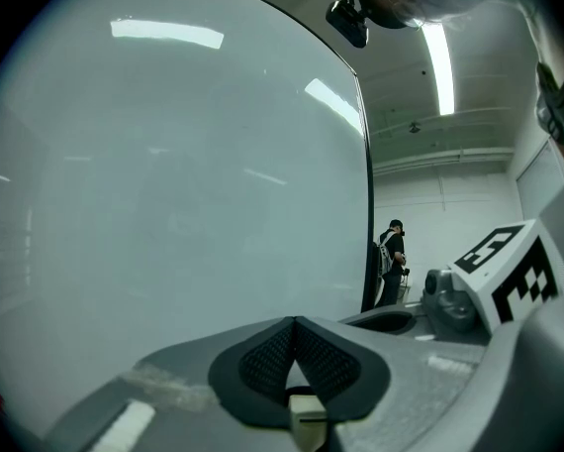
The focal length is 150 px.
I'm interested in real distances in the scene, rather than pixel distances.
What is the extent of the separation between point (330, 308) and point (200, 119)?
0.275 metres

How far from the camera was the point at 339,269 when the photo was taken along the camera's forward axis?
0.208 m

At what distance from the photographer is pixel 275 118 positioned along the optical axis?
0.536 ft

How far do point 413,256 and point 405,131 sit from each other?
92.45 inches

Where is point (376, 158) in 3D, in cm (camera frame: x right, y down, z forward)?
(201.8, -151.0, 278.1)

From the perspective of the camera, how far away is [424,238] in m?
2.027

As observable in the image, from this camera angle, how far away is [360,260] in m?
0.240

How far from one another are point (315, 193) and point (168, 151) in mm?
163

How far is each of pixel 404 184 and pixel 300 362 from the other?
11.610 feet

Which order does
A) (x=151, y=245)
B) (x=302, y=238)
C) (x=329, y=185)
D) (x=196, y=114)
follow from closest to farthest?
(x=151, y=245)
(x=196, y=114)
(x=302, y=238)
(x=329, y=185)

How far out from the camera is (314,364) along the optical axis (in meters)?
0.065

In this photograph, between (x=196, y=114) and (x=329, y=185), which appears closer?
(x=196, y=114)

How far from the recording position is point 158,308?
0.279ft

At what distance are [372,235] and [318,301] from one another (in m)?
0.177

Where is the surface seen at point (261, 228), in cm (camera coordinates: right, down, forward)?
(-2.0, 0.2, 14.4)

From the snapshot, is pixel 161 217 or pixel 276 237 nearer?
pixel 161 217

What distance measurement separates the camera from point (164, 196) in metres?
0.098

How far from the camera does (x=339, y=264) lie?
0.683 feet

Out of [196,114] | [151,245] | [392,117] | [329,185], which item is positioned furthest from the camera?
[392,117]

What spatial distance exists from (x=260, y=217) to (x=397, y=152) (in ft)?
11.931

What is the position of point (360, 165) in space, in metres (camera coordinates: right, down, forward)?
(0.154, -0.124, 0.267)

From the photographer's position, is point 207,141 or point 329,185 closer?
point 207,141

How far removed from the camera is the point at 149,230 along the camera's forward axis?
90mm
